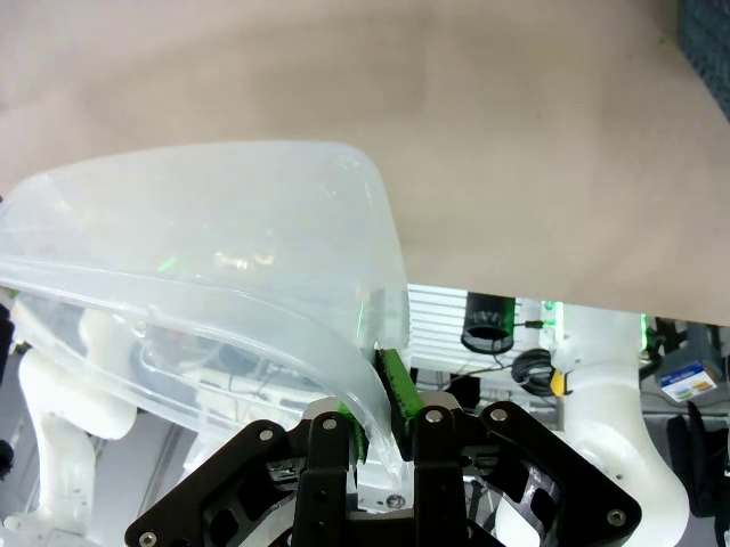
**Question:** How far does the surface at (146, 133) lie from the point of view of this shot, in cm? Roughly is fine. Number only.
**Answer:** 35

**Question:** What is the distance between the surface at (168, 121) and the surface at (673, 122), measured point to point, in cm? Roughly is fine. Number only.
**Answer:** 42

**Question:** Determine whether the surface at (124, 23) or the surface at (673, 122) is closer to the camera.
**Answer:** surface at (673, 122)

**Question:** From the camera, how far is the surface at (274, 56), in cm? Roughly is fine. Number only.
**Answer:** 27

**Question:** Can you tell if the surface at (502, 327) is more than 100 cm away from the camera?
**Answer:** No

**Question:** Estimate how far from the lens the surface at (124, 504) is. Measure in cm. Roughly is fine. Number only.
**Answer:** 250

